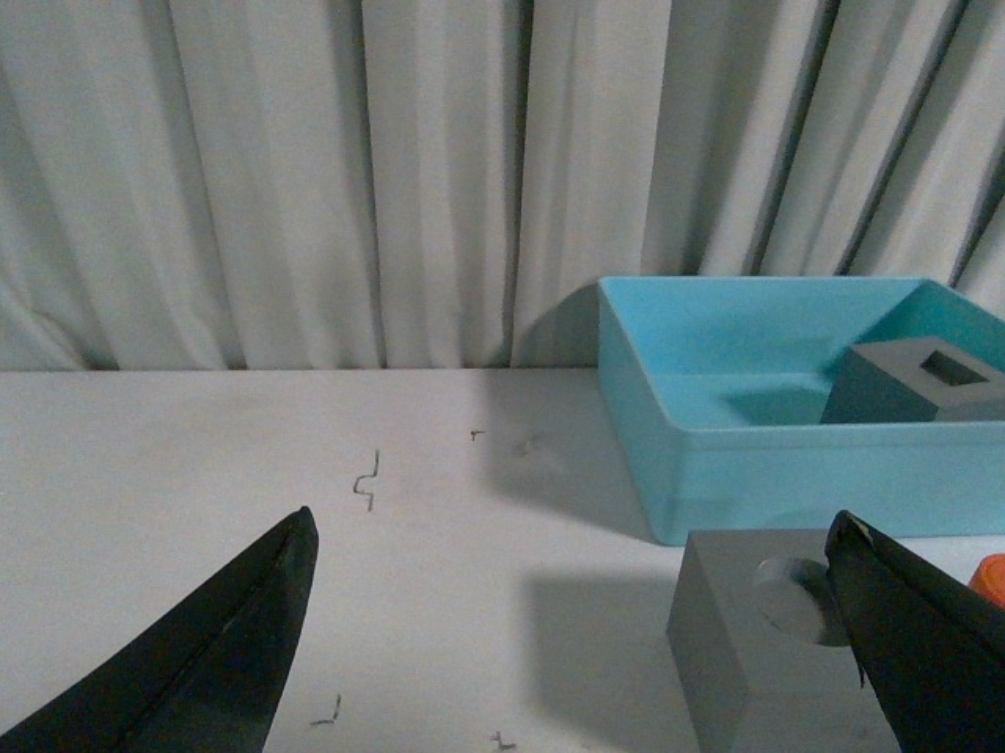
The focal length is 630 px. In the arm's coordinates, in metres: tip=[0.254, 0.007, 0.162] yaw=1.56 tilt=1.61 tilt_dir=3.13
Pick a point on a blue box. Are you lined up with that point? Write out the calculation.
Blue box: at (779, 469)
Going straight down, the gripper lands: below the image
Gap right in the image: about 0.166 m
Gap up in the image: about 0.230 m
Image right, in the arm's axes = (cos(yaw), sin(yaw)) = (cos(1.56), sin(1.56)) = (0.011, 1.000)
Image up, in the arm's axes = (-sin(yaw), cos(yaw)) = (-1.000, 0.011)
Move = gap right * image right + gap up * image up = 0.166 * (0.011, 1.000) + 0.230 * (-1.000, 0.011) = (-0.228, 0.169) m
Goal = tip + move = (0.254, 0.007) + (-0.228, 0.169) = (0.026, 0.176) m
Distance to move = sqrt((-0.228)^2 + 0.169^2) = 0.284 m
Lined up (within 0.02 m)? 0.284 >= 0.02, so no
